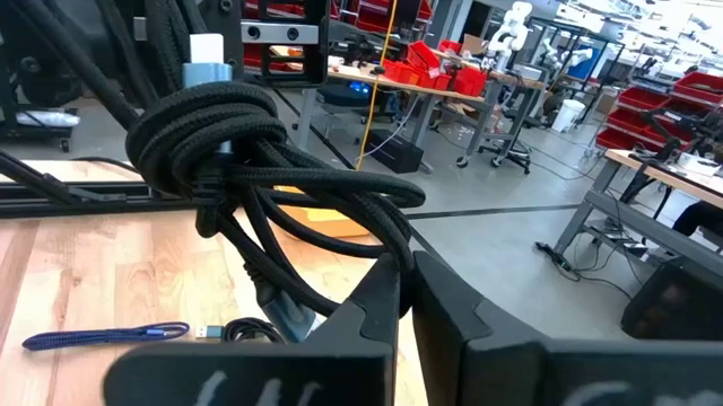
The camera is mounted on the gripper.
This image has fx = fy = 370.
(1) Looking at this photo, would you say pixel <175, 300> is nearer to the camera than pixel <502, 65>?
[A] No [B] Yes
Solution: [B]
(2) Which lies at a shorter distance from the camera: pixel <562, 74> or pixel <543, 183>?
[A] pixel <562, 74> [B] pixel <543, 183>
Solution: [B]
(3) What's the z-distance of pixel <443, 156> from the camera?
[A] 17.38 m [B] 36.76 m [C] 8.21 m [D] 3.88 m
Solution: [D]
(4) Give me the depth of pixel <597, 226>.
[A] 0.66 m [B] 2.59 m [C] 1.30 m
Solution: [B]
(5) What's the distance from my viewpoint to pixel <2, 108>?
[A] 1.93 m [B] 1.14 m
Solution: [A]
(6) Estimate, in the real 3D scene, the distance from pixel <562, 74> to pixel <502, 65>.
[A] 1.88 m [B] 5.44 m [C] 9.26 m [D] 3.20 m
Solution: [A]
